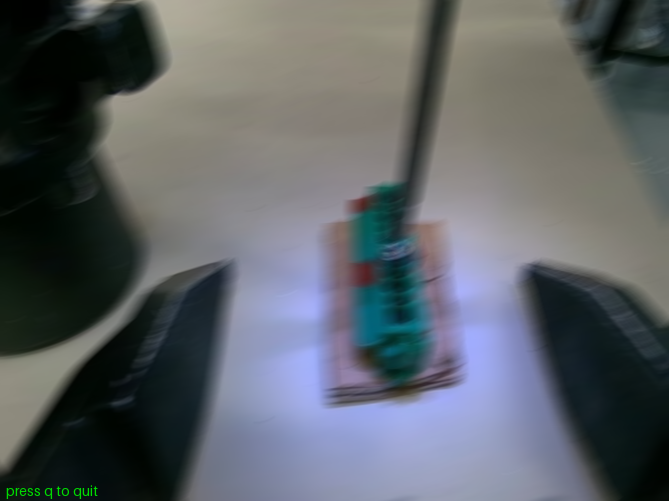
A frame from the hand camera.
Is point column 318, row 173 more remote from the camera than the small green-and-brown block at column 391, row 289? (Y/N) Y.
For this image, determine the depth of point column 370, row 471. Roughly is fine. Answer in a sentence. It's 3 in away.
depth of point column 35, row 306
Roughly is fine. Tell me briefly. Estimated at 4 in.
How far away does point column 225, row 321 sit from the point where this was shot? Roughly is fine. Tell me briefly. Somewhere near 4 in.
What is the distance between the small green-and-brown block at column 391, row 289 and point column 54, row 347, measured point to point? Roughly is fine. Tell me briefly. roughly 3 in
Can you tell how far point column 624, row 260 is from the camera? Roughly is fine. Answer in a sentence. The depth is 4 in.
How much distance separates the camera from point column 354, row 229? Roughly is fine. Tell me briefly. 5 in or so.
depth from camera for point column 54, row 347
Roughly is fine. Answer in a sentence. I'd say 4 in.
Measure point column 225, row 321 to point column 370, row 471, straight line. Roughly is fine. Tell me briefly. About 2 in apart.
